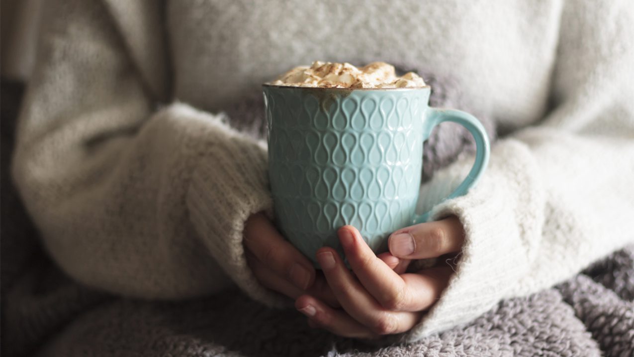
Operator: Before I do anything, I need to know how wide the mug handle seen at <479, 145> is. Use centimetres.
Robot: approx. 3.6 cm
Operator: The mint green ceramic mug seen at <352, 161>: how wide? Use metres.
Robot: approx. 0.089 m
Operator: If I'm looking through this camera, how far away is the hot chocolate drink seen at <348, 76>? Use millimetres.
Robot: approx. 414 mm
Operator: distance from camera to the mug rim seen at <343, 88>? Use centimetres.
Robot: approx. 39.4 cm
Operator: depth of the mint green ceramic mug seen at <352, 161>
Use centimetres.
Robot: approx. 40.9 cm
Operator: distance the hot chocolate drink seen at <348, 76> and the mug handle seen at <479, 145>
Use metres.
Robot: approx. 0.086 m
